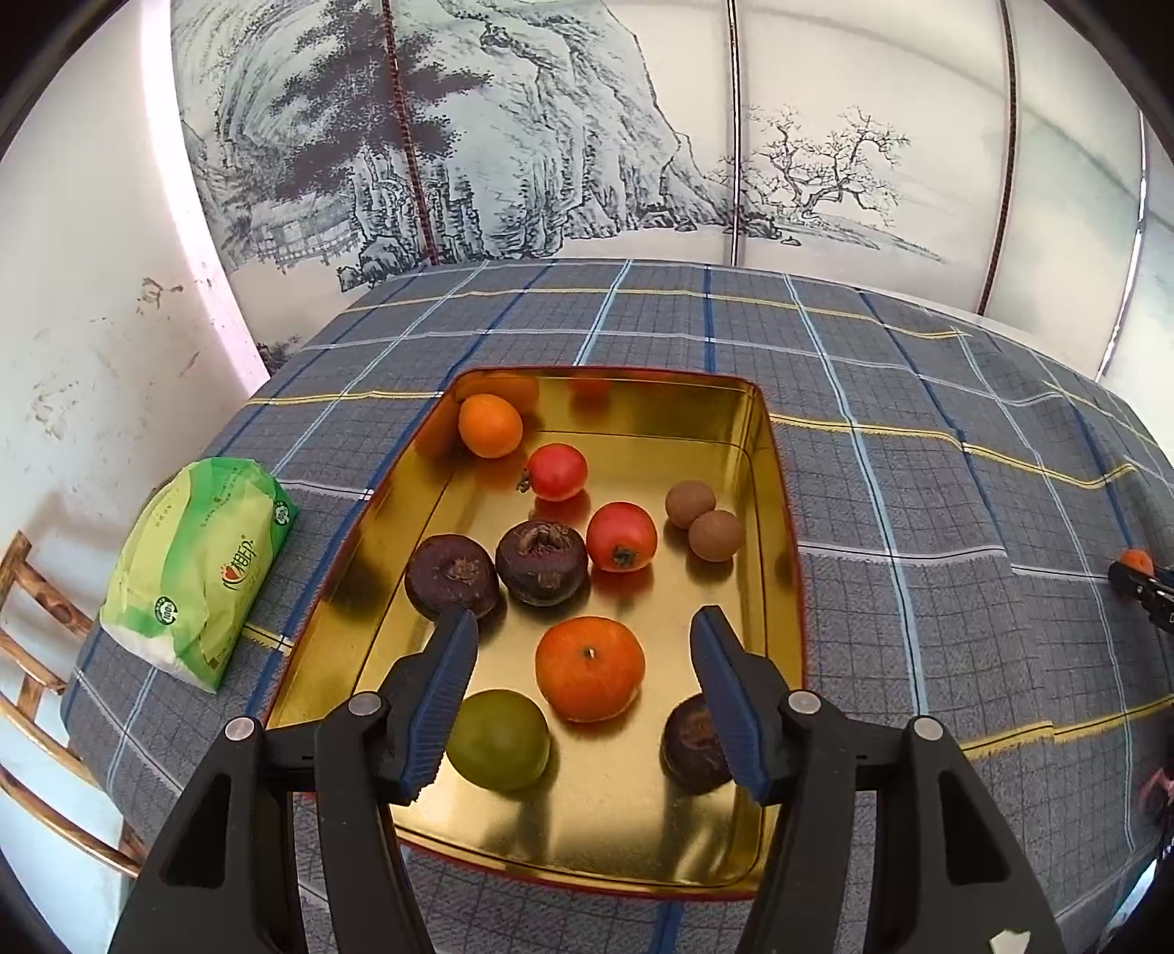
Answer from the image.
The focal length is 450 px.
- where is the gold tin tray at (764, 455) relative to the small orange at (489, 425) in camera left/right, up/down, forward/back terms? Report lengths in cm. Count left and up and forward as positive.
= (-14, -2, -4)
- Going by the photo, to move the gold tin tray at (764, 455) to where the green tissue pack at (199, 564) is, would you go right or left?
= left
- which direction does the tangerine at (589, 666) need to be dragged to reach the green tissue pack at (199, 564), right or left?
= left
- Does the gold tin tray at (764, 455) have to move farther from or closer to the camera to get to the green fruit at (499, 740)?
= closer
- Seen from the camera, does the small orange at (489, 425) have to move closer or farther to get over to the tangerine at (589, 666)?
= closer
